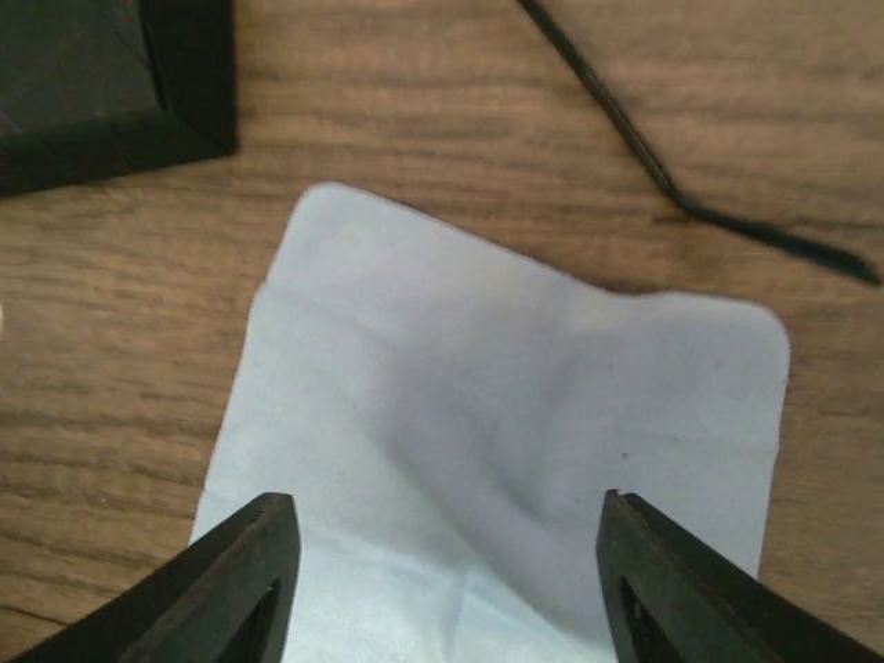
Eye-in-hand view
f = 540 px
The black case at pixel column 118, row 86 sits 11.7 centimeters from the gripper's fingertips.
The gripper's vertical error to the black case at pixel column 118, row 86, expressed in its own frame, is 7.1 centimeters up.
